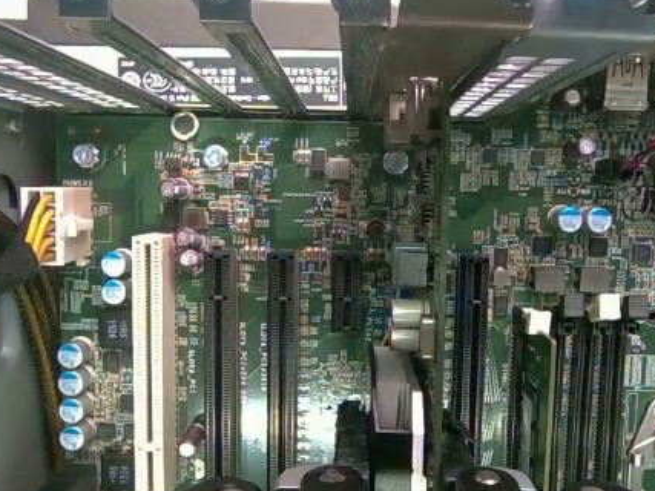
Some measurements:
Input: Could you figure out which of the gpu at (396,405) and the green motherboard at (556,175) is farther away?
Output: the green motherboard
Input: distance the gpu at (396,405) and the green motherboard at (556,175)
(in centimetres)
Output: around 10.3 centimeters
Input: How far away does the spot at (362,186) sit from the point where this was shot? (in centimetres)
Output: around 19.7 centimeters
